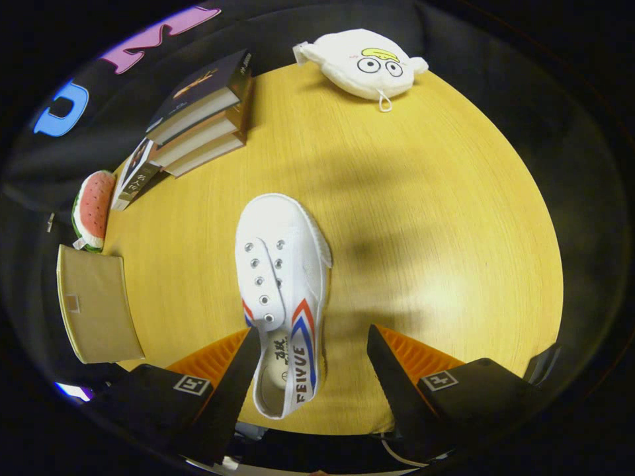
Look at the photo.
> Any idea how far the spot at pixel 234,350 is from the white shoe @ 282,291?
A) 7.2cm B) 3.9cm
A
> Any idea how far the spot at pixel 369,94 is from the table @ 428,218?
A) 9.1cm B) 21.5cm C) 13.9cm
B
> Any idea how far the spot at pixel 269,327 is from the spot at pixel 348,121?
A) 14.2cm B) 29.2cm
B
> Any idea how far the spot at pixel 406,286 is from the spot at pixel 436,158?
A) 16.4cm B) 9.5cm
A
